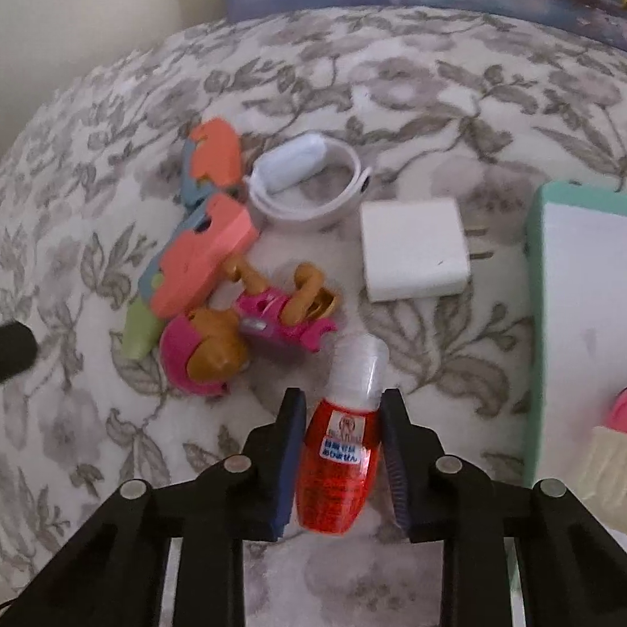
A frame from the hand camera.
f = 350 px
<question>checking depth order, the white charger located at x=415, y=245 or the red bottle nearer the camera?</question>
<answer>The red bottle</answer>
<question>How wide is the white charger located at x=415, y=245, for grasping purposes?</question>
<answer>1.7 inches</answer>
